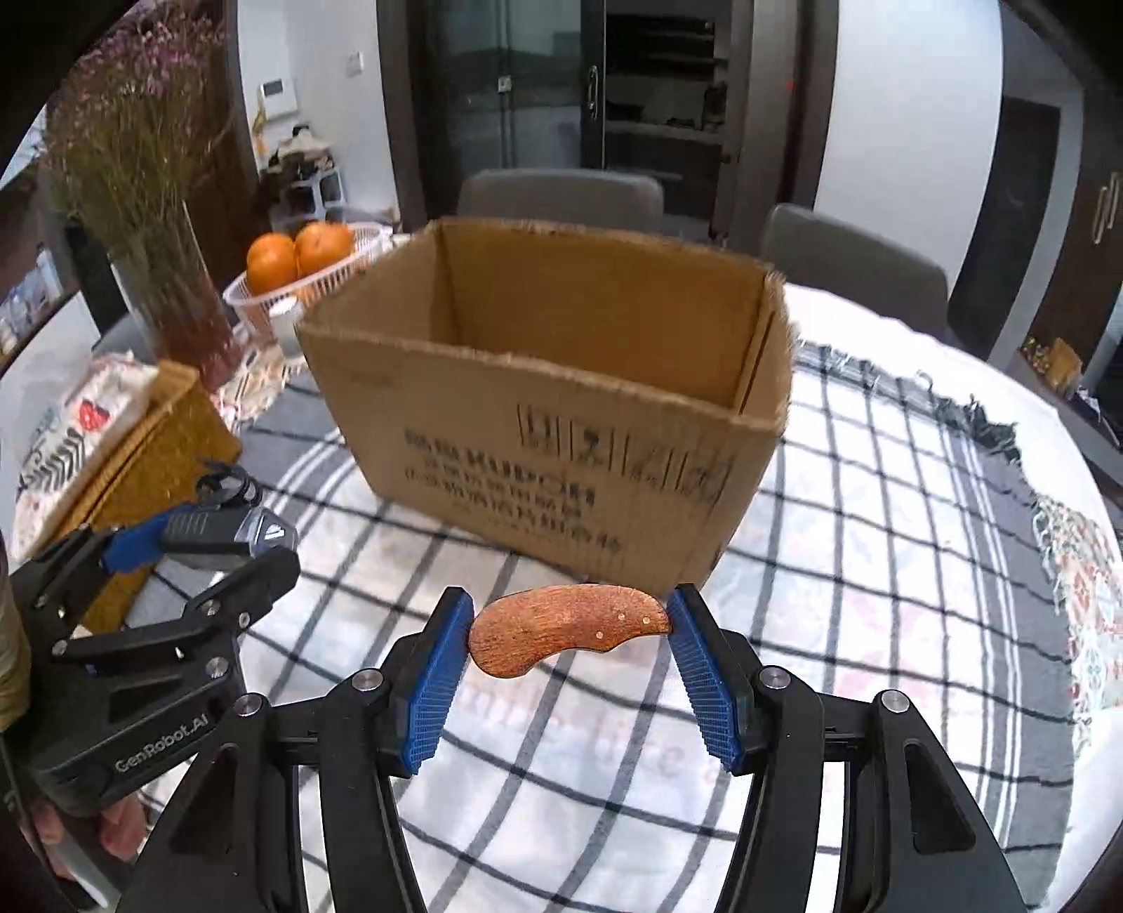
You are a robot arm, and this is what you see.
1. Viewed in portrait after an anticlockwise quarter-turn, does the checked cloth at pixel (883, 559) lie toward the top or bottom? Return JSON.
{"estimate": "top"}
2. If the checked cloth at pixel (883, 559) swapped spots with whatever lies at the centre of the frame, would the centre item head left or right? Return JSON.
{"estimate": "right"}
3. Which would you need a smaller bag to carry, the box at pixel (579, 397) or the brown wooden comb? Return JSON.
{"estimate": "the brown wooden comb"}
